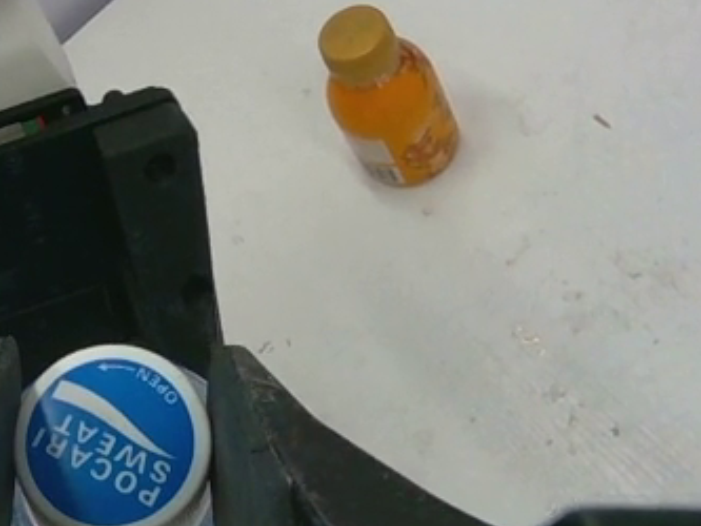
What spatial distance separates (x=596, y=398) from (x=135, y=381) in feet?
1.378

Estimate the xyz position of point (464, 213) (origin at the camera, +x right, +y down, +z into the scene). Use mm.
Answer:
(65, -30, 580)

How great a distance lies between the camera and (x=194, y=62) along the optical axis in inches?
27.88

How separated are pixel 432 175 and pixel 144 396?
48.3cm

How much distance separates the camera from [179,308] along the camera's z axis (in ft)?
0.716

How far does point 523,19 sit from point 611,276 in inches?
7.50

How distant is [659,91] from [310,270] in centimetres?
22.6

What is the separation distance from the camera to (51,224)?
0.695 feet

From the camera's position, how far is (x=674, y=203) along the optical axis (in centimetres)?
54.6

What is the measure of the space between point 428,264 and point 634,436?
0.147 meters

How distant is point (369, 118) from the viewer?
0.541 metres

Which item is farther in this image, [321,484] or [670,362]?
[670,362]

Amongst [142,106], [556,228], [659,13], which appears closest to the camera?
[142,106]

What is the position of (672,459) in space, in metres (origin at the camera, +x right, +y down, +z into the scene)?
(0.150, 0.094, 0.488)

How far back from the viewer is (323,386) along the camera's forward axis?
1.825 feet

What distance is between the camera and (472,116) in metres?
0.609

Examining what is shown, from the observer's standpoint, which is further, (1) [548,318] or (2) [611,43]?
(2) [611,43]

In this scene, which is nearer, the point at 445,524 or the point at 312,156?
the point at 445,524

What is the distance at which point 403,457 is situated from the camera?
0.524 m

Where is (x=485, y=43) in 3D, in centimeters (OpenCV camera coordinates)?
(8.4, -14.4, 63.1)

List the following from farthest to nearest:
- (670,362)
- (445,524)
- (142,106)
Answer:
(670,362)
(142,106)
(445,524)

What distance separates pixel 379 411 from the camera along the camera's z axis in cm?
54.0

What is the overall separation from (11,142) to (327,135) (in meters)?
0.448
